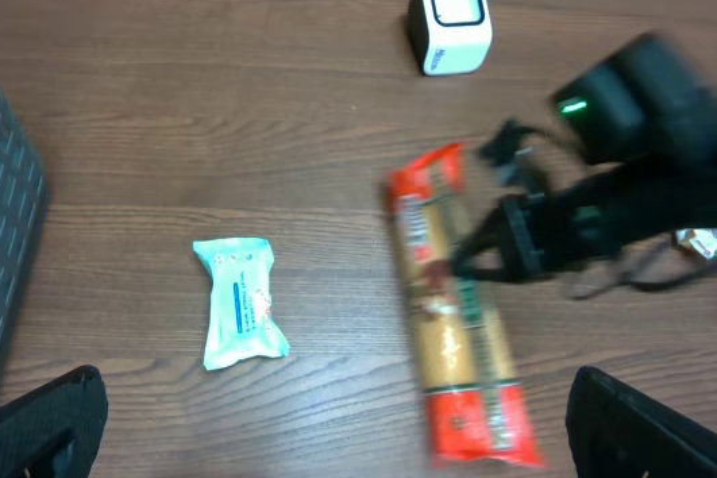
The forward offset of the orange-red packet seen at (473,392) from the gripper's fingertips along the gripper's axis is 7.9in.
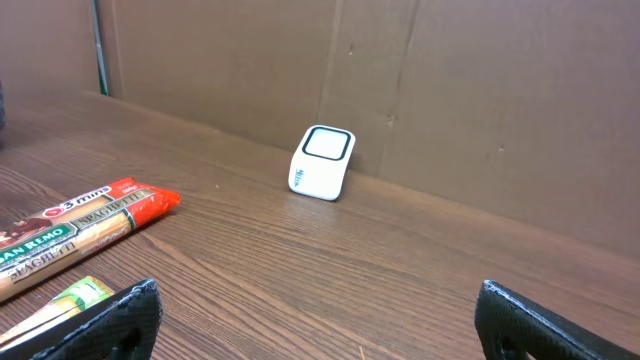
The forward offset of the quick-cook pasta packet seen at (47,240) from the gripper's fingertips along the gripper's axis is 7.4in.
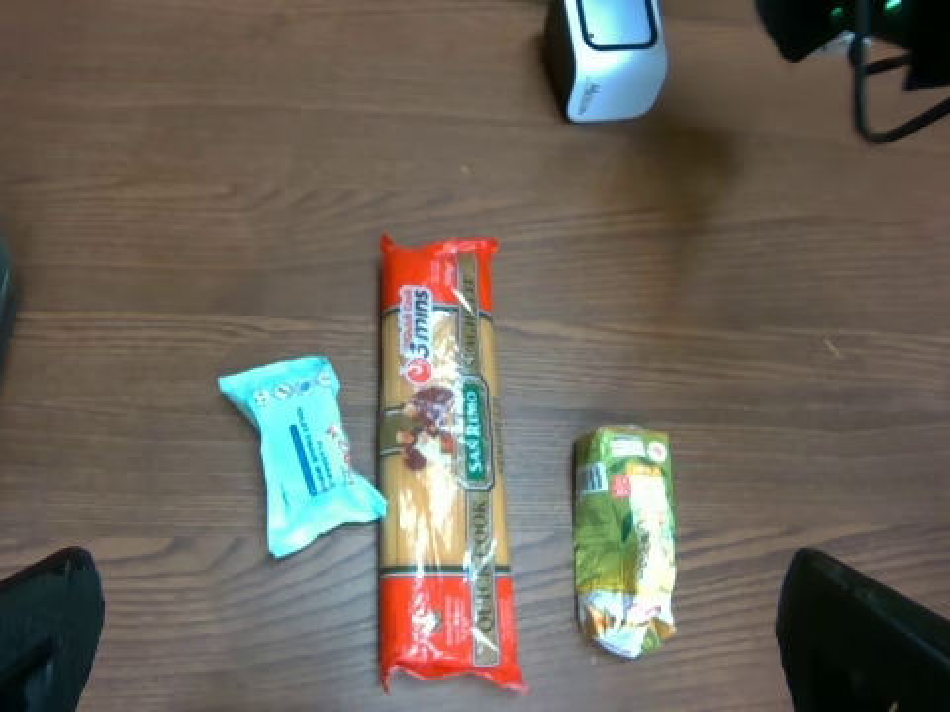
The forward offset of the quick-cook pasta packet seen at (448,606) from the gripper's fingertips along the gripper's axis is 8.3in.
